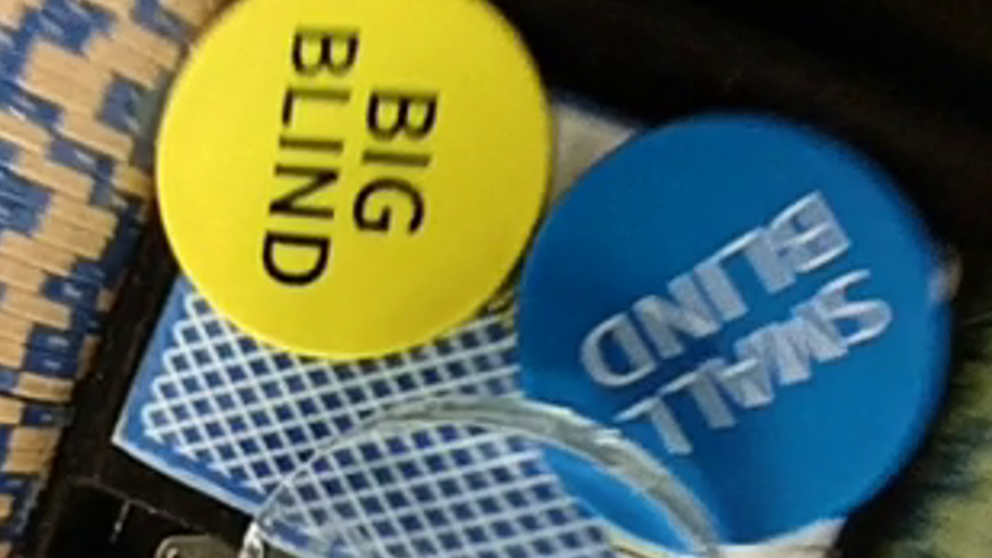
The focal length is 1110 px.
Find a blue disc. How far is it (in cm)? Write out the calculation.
Pixel: (736, 287)
Edge pixels: (575, 187), (918, 440)
Size in the image = √((918 - 575)² + (440 - 187)²) = 426 px
Real size ≈ 5.0 cm
Distance from the camera = focal length · real size / size in the image = 1110 · 5.0 / 426 = 13.0 cm
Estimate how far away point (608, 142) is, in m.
0.132
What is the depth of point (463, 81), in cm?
13.0
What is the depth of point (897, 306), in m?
0.122
